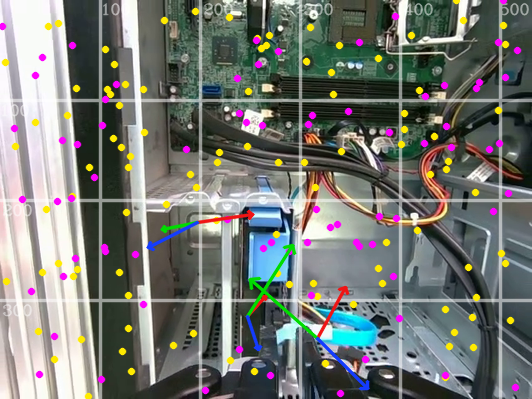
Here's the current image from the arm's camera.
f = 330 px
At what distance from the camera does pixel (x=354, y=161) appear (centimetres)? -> 24.7 centimeters
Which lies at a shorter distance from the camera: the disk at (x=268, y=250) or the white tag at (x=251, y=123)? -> the disk
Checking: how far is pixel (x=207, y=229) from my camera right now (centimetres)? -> 32.5 centimeters
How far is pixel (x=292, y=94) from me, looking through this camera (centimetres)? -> 28.5 centimeters
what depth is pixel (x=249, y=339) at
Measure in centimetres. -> 18.7 centimeters
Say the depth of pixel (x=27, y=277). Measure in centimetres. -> 14.5 centimeters
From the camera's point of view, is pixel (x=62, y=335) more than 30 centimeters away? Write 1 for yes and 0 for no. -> 0
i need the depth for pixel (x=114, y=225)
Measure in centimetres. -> 14.6 centimeters
